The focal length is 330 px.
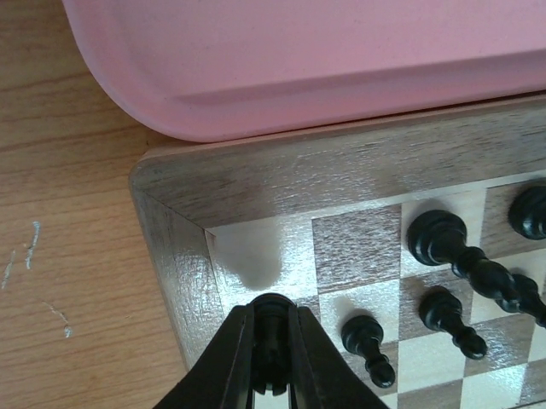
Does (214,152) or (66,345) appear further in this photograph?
(66,345)

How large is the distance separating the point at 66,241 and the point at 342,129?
0.106 m

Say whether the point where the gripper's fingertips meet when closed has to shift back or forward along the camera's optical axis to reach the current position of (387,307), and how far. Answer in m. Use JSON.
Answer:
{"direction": "forward", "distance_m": 0.029}

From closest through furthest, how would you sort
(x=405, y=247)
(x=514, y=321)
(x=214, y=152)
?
(x=214, y=152) < (x=405, y=247) < (x=514, y=321)

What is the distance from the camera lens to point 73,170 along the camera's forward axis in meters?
0.114

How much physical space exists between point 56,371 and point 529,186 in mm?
200

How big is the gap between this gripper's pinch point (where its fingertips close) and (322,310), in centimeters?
3.1

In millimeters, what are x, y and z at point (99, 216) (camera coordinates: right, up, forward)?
(-62, -4, 121)

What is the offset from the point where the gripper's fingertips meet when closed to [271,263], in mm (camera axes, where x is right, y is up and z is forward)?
(0, 15, 15)

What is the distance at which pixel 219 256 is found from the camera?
10.6cm

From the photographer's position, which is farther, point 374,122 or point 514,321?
point 514,321

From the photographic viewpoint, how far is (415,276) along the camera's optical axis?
0.121 meters

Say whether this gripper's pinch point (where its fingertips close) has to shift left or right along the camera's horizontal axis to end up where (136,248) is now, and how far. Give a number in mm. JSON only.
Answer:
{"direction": "left", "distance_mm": 52}

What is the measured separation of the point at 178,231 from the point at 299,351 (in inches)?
2.08

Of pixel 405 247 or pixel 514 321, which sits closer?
pixel 405 247

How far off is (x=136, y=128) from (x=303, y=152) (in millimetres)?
58

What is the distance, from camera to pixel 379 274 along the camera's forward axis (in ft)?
0.387

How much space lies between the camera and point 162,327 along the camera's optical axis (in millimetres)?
143

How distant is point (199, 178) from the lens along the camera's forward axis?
9.6 cm

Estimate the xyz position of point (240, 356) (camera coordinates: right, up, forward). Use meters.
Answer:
(-0.006, -0.029, 0.065)

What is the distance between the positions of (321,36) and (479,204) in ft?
0.254

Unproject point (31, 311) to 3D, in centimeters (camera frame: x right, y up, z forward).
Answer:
(-9.5, -4.2, 13.1)

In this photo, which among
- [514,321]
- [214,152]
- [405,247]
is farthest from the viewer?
[514,321]

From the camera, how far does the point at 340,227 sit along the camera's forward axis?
10.9 cm

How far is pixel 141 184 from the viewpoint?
0.094 meters

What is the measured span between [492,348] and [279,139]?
13.0 centimetres

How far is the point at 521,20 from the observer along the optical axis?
0.114m
